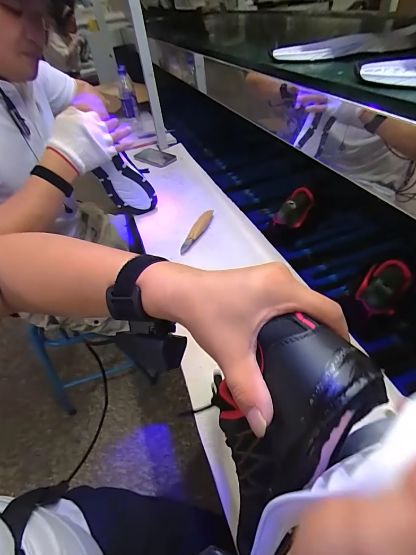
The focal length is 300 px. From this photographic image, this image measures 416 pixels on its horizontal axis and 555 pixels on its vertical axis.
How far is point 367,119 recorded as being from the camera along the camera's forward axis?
2.760 ft

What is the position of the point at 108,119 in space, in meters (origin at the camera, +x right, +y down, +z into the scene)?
(-0.205, -0.326, 0.626)

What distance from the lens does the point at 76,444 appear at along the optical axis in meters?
1.158

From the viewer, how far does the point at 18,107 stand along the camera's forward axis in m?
0.646

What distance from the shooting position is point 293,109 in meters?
0.881

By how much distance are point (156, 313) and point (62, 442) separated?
1.215m

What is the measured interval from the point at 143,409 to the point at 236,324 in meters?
1.175

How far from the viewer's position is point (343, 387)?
17.1cm

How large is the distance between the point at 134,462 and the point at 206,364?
0.875m

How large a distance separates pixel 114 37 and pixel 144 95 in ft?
1.460

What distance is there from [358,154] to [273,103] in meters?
0.300

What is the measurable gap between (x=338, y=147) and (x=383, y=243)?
1.192 ft

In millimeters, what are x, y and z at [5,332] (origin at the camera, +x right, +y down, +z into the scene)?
(-1033, 283, 1551)

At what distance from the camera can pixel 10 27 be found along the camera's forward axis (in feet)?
1.680

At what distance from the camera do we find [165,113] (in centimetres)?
149.6

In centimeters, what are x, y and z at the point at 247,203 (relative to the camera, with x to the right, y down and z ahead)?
(12.4, -23.1, 95.0)

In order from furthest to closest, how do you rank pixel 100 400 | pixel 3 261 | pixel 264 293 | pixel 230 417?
1. pixel 100 400
2. pixel 3 261
3. pixel 230 417
4. pixel 264 293

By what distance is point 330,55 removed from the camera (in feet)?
1.921

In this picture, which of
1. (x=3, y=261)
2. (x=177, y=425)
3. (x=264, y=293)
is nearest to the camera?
(x=264, y=293)

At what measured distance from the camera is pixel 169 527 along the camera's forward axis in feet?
1.373

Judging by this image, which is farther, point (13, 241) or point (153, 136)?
point (153, 136)

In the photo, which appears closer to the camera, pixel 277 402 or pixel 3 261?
pixel 277 402

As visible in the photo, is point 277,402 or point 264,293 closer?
point 277,402
